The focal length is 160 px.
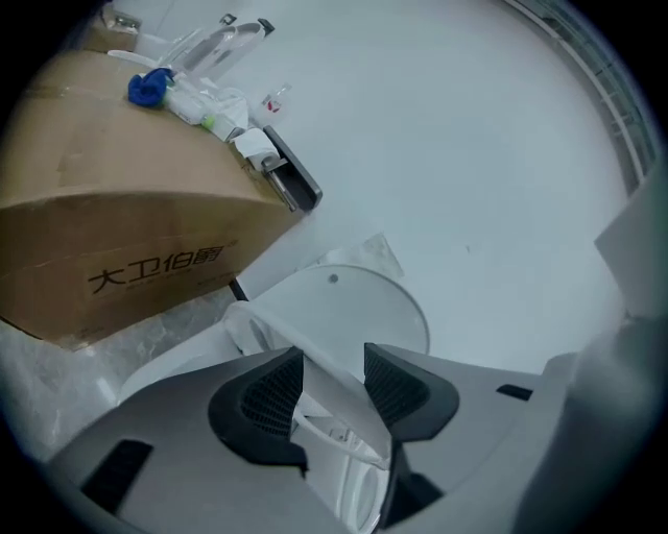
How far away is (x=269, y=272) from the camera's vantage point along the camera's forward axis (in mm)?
683

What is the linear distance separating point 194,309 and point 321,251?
668 mm

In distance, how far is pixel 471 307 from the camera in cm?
46.6

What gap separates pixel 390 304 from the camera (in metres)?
0.27

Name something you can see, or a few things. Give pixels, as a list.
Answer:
- round lid (351, 314)

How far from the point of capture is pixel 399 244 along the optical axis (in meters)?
0.50

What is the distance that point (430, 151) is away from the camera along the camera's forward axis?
1.311 ft

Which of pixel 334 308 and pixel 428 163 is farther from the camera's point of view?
pixel 428 163

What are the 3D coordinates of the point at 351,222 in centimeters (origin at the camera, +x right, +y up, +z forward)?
(5.9, 15.6, 53.0)

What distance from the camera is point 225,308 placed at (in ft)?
2.42

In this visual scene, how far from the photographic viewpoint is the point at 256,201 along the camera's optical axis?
0.31 meters

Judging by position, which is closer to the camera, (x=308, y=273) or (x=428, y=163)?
(x=308, y=273)

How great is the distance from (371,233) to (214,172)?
45.9cm

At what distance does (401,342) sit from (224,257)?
1.830ft

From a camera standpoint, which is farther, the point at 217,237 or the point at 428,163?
the point at 428,163

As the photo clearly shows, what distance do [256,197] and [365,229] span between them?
351 mm

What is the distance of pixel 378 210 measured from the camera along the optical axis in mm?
495

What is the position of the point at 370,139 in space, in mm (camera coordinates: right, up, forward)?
(123, 442, 445)
